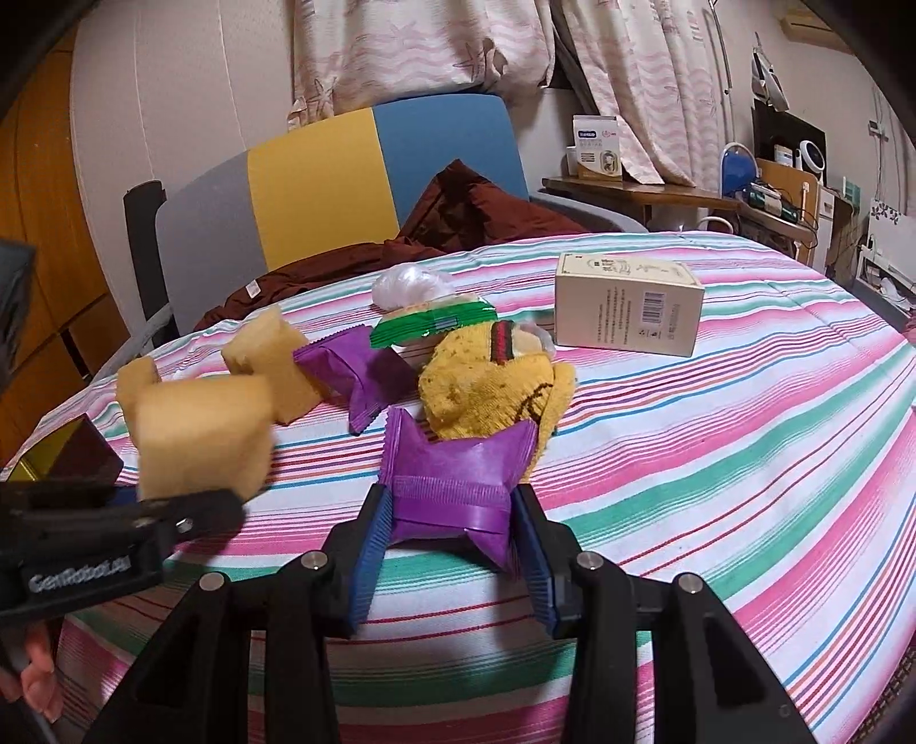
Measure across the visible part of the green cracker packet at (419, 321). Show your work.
Physical span ≈ 5.7 cm
Opposite edges: (370, 334), (488, 303)
Span in the image = √((488 - 370)² + (334 - 303)²) = 122 px
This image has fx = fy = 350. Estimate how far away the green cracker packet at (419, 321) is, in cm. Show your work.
Depth = focal length × physical span / span in the image = 350 × 5.7 / 122 = 16.4 cm
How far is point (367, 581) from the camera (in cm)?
8.1
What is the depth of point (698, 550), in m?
0.095
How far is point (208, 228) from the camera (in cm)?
73.6
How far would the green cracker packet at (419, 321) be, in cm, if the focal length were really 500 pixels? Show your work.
Depth = focal length × physical span / span in the image = 500 × 5.7 / 122 = 23.4 cm
